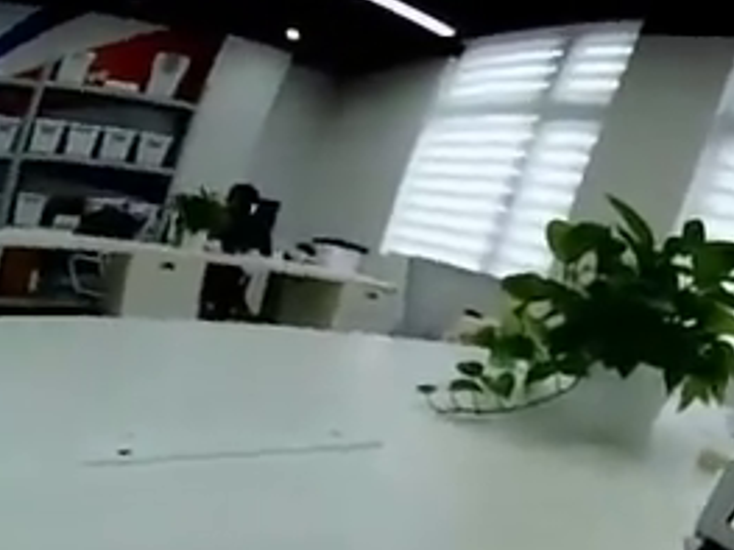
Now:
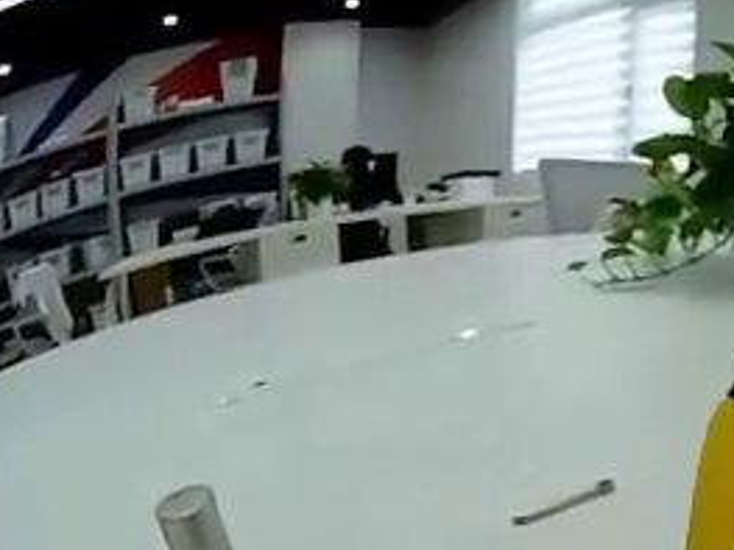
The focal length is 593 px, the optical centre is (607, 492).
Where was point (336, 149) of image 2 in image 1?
[227, 181]
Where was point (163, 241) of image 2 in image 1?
[44, 222]
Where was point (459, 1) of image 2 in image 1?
[386, 63]
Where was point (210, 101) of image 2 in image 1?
[134, 89]
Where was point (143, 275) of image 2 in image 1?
[18, 252]
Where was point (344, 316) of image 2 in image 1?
[206, 389]
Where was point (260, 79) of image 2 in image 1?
[185, 83]
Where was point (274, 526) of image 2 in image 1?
out of view
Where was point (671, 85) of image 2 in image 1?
[555, 227]
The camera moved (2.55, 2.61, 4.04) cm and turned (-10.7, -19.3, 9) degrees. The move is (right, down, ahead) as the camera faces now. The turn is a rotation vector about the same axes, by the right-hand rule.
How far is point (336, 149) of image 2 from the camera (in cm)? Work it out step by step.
Match in image 1: (227, 181)
Lens distortion: too large to triangulate
Depth by eye: about 423.9 cm
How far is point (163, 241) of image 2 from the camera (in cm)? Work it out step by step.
Match in image 1: (44, 222)
Lens distortion: too large to triangulate
Depth by eye: about 351.4 cm
